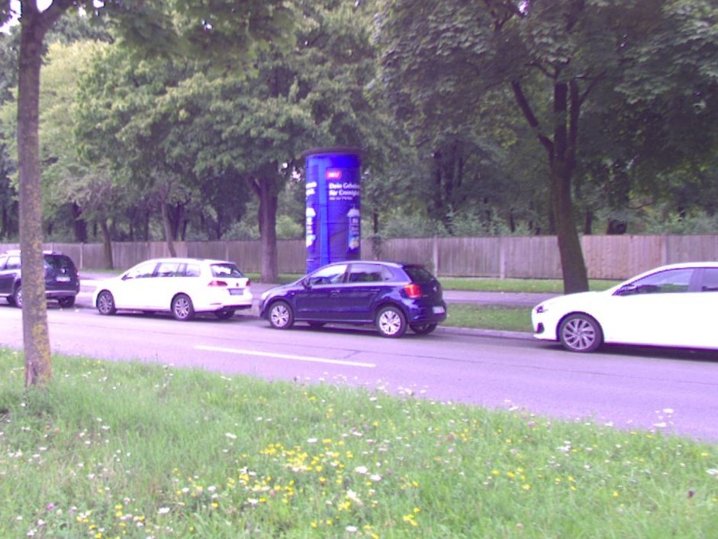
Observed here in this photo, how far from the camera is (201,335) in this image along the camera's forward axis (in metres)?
14.3

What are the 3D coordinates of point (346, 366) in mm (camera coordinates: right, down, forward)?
(-190, 1239, 10270)

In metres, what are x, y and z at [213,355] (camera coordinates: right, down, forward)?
(-2.13, 1.23, 11.03)

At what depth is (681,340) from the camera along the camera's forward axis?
12.6m

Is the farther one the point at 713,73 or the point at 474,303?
the point at 474,303

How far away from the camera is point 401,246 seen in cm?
3798

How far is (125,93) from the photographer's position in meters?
23.7

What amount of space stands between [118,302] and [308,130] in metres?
7.76

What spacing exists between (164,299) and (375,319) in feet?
18.4

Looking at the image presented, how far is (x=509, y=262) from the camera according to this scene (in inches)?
1402

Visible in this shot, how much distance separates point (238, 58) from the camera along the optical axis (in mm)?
5996

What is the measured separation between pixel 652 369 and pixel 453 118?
28.8ft

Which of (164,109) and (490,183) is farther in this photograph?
(490,183)

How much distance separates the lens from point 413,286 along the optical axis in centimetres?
1464

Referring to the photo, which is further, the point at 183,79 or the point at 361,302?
the point at 183,79

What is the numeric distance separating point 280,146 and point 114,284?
6.96 metres

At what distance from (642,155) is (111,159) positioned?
15674mm

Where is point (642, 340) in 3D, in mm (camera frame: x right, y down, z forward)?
(4218, 1044, 12861)

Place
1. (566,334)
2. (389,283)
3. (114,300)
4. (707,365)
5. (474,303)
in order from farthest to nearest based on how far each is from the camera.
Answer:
(474,303), (114,300), (389,283), (566,334), (707,365)

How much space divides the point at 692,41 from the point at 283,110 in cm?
1157

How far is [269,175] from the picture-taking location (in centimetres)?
2654

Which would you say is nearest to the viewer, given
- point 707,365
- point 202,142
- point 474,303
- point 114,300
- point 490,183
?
point 707,365

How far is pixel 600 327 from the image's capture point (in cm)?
1318
